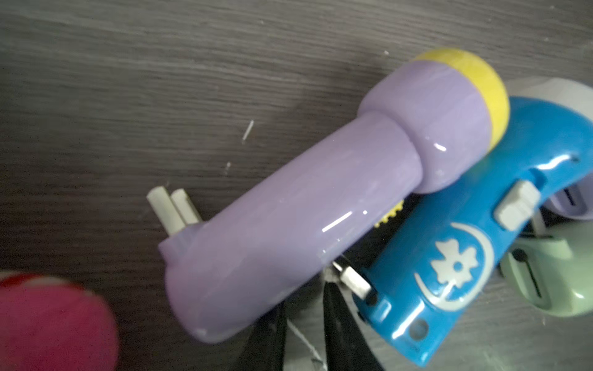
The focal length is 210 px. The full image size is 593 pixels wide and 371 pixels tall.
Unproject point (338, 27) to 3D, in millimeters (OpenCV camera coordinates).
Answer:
(17, -67, 98)

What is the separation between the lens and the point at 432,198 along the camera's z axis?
8.7cm

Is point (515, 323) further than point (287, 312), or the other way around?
point (515, 323)

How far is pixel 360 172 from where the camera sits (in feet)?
0.209

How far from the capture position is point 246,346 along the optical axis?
0.062 meters

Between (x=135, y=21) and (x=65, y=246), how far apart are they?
83 mm

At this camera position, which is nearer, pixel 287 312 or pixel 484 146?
pixel 484 146

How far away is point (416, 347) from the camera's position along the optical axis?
7.5 centimetres

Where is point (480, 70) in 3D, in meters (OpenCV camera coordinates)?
(0.056, -0.031, 0.065)

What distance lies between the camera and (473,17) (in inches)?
4.58

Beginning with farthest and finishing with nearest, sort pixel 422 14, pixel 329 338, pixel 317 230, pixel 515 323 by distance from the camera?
pixel 515 323
pixel 422 14
pixel 329 338
pixel 317 230

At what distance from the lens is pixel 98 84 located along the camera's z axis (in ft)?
0.253

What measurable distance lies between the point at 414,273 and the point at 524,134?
0.205 ft

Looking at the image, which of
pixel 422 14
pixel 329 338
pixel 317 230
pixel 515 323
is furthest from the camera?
pixel 515 323

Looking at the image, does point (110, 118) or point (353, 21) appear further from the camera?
point (353, 21)

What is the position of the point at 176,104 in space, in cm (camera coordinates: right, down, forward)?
(-5.1, -2.8, 8.3)

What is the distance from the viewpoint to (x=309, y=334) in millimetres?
99

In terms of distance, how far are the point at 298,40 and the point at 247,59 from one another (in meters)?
0.025

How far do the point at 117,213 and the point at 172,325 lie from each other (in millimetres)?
48

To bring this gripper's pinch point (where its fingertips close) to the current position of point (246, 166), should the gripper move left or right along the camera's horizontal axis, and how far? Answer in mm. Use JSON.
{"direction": "left", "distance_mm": 25}

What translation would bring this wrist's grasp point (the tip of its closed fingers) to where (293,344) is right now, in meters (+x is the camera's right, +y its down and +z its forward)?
(-0.004, 0.023, 0.002)

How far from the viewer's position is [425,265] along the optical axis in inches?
3.05

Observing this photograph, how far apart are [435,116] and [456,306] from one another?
65mm

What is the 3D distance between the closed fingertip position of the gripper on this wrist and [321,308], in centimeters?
1.3

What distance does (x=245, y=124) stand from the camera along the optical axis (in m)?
0.090

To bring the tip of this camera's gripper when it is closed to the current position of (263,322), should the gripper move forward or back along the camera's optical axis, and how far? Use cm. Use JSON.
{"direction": "back", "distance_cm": 2.5}

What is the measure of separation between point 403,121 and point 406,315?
0.065 meters
